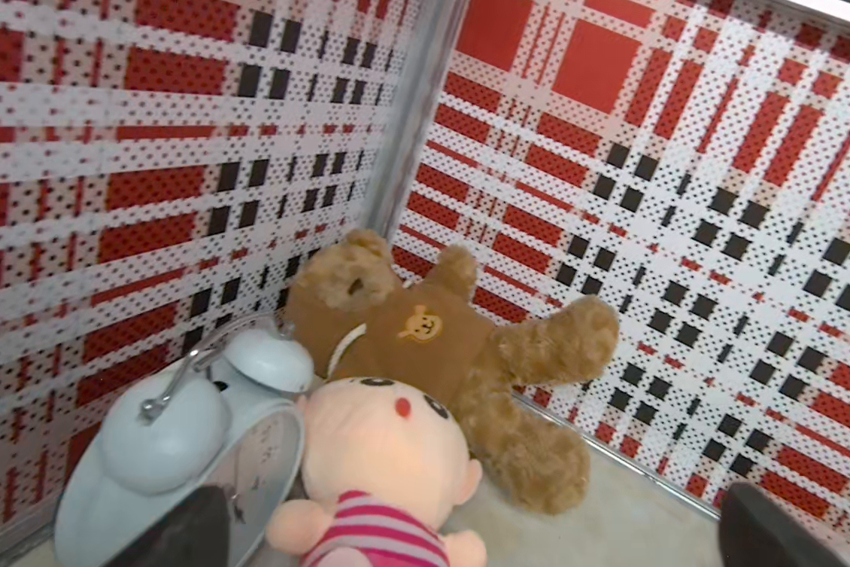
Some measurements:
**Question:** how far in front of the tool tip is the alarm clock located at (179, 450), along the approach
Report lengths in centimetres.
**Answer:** 8.9cm.

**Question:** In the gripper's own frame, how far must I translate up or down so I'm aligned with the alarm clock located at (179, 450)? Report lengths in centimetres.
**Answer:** Down by 8.9cm.

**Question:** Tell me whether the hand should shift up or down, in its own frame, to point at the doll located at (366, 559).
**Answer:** Down.

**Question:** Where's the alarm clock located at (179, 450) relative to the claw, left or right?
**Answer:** Left.

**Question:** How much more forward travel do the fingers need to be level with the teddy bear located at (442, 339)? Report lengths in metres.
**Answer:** 0.292m.

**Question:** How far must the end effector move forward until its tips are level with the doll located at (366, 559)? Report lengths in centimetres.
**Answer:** 9.3cm.

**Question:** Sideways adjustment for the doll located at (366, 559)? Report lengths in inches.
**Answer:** Left by 2.0in.

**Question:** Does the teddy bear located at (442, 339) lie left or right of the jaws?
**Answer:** Left.

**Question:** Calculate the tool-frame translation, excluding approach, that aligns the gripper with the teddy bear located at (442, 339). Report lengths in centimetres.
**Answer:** Left by 2.4cm / down by 19.7cm.

